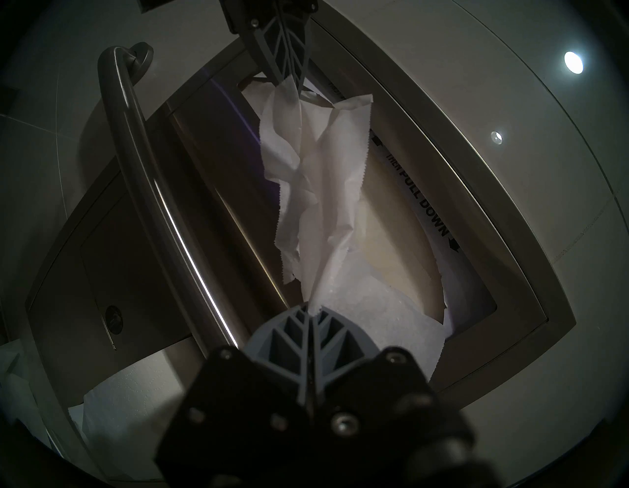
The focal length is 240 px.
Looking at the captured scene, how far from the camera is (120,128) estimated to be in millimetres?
197

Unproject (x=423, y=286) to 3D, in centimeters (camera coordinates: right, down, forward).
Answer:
(9.8, 3.8, 20.0)

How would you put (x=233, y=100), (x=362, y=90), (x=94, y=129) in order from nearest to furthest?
(x=362, y=90) < (x=233, y=100) < (x=94, y=129)

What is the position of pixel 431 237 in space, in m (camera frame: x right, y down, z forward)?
(0.105, -0.004, 0.200)

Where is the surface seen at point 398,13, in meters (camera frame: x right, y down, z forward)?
(0.093, -0.241, 0.206)

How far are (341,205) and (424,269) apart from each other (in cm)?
11.4

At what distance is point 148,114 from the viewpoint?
277 millimetres

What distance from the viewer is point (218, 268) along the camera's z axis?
0.772ft

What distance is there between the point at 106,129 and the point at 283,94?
323 millimetres

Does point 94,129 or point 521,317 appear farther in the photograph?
point 94,129

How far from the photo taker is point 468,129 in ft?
0.62

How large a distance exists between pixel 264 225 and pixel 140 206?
0.348 feet

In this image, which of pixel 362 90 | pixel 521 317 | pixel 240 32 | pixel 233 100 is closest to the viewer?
pixel 240 32

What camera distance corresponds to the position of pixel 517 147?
178mm

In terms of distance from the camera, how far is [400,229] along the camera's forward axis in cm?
20.5

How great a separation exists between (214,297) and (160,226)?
0.07m

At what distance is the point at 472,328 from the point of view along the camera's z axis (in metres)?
0.18

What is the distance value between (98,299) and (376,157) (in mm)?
383

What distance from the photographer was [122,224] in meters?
0.27

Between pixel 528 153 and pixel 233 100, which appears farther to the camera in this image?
pixel 233 100

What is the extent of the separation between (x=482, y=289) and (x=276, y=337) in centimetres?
18.2

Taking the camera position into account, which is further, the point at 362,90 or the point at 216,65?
the point at 216,65

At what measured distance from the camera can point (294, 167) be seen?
0.17 metres
